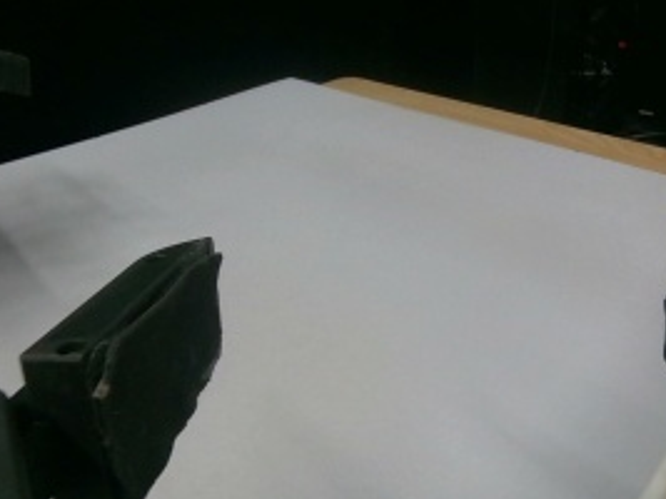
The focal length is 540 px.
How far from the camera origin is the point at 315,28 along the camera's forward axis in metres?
1.476

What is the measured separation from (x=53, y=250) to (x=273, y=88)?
36.1cm

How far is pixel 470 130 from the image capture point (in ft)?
1.621

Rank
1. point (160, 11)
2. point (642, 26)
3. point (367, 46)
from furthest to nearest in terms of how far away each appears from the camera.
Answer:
point (642, 26), point (367, 46), point (160, 11)

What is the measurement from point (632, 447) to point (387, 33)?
1546mm

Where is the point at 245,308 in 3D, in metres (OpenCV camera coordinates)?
(-0.048, 0.033, 0.310)

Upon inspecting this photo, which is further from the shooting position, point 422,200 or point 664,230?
point 422,200

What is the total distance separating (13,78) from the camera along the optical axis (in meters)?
0.359

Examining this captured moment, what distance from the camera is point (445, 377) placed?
24.7 cm

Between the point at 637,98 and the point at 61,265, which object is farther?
the point at 637,98

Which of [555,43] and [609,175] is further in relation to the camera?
[555,43]

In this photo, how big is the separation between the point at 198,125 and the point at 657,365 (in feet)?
1.582

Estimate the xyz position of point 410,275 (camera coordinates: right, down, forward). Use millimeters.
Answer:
(46, 15, 316)

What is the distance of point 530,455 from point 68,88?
1157mm

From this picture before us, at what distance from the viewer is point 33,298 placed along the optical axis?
344 millimetres

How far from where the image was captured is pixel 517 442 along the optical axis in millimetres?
212

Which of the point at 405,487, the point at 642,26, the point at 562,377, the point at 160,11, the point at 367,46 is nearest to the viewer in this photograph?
the point at 405,487

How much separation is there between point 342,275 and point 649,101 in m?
2.013

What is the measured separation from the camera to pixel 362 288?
0.311 metres

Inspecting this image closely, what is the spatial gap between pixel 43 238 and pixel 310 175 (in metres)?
0.198

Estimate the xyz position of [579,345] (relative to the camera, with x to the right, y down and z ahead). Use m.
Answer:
(0.119, 0.046, 0.252)

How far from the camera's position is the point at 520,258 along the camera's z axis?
1.041 feet

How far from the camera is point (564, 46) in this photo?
143.7cm
